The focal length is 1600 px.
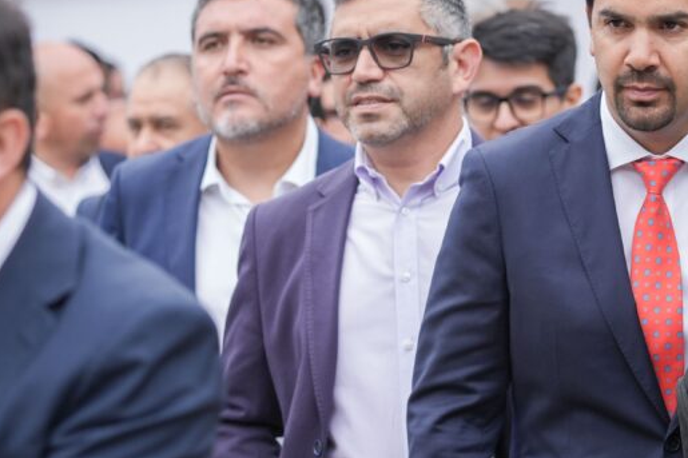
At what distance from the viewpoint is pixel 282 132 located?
523cm

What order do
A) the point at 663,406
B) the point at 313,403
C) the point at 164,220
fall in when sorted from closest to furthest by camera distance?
the point at 663,406 → the point at 313,403 → the point at 164,220

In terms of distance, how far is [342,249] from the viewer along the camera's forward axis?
4.26 m

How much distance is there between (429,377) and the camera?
12.2 ft

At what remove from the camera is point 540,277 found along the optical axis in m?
3.63

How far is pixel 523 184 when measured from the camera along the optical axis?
147 inches

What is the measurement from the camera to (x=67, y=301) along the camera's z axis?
2.59 m

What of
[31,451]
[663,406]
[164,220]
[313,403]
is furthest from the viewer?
[164,220]

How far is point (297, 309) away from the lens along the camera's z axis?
4248 millimetres

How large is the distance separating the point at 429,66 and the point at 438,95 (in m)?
0.09

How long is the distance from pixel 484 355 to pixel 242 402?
977 millimetres

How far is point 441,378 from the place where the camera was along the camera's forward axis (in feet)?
12.2

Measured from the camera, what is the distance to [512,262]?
367cm

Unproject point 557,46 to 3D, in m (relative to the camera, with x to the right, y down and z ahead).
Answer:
(0.75, -0.64, 5.58)

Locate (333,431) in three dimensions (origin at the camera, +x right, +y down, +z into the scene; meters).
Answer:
(-0.03, 0.53, 4.19)

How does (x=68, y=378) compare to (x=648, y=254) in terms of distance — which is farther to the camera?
(x=648, y=254)

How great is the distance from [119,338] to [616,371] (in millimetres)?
1408

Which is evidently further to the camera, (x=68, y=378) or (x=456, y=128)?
(x=456, y=128)

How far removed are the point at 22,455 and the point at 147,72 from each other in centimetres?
485

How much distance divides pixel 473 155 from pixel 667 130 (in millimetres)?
463

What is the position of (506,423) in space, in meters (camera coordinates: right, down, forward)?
(0.40, 0.48, 3.90)

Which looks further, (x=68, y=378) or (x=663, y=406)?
(x=663, y=406)

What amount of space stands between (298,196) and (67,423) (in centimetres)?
199
